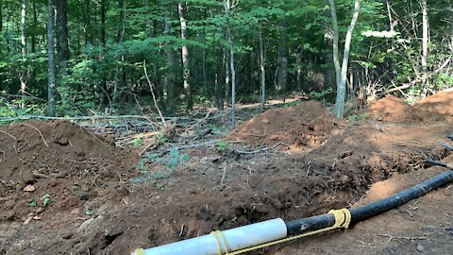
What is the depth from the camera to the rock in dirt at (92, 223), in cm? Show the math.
Opposite edges: (76, 231), (102, 215)
Real span across the line of sight ≈ 31.6 cm
Span in the image = √((102 − 76)² + (231 − 215)²) = 31 px
Focal length ≈ 340 px
Distance from the camera = focal length × real span / span in the image = 340 × 31.6 / 31 = 346.6 cm
